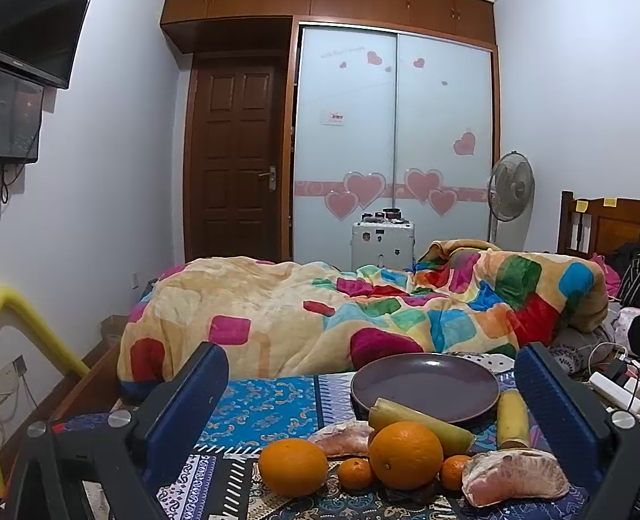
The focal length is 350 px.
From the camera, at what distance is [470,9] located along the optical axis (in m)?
1.993

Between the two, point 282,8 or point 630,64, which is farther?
point 282,8

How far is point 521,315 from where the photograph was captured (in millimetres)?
761

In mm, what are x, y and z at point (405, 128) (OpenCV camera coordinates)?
(568, -901, 2196)

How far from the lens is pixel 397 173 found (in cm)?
225.4

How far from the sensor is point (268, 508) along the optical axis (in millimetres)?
247

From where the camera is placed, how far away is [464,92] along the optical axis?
214.6 cm

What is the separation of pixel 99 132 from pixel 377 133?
68.81 inches

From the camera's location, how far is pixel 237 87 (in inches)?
104.05

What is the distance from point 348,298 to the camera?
1.039m

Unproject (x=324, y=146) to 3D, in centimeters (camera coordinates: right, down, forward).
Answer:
(1.8, -74.5, 221.6)

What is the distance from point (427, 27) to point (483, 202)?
4.545ft

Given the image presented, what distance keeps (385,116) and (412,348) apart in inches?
75.51

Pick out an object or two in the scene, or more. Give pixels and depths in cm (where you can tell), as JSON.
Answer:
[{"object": "colourful quilt", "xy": [360, 311]}, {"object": "purple plate", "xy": [425, 384], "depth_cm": 44.6}]

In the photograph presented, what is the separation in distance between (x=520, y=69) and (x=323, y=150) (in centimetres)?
150.0

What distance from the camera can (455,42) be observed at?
6.742ft

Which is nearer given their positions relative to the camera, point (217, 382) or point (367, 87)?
point (217, 382)

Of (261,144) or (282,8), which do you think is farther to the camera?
(261,144)
